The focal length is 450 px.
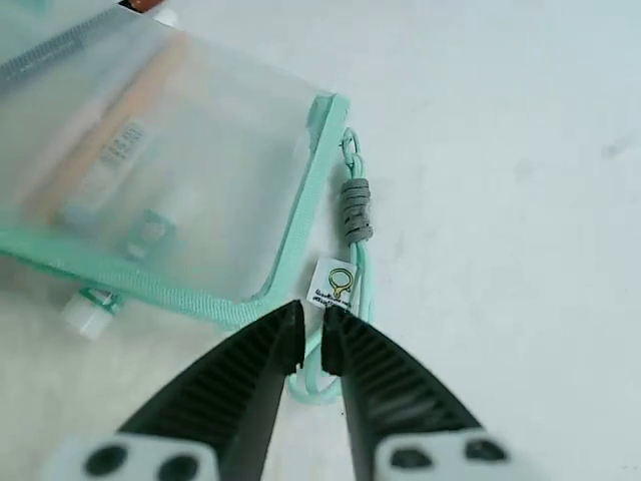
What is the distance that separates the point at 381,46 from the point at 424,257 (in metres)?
0.144

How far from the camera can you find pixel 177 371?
222mm

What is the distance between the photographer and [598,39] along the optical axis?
373 mm

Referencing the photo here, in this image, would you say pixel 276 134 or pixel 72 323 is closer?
pixel 72 323

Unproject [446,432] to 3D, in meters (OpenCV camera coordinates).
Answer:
(0.020, 0.034, 0.080)

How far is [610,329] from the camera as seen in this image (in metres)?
0.307

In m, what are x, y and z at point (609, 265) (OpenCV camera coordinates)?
(0.195, 0.017, 0.319)

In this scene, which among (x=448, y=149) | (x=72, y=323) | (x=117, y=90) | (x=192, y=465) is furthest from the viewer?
(x=448, y=149)

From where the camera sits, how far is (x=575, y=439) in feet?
0.926

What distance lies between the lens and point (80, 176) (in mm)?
226

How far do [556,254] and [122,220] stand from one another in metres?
0.270

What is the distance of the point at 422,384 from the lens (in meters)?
0.095

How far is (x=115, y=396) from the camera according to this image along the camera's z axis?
0.697ft

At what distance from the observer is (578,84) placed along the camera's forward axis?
1.154 ft

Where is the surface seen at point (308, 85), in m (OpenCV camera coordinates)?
(-0.014, -0.096, 0.279)

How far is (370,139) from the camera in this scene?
28.3cm

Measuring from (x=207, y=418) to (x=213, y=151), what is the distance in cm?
19.0

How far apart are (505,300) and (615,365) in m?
0.093

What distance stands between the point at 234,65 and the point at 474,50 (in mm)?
174

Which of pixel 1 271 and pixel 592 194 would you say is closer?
pixel 1 271

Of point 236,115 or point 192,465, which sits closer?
point 192,465

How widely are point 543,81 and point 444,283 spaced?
0.599 feet

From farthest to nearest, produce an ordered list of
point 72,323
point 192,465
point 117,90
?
point 117,90
point 72,323
point 192,465
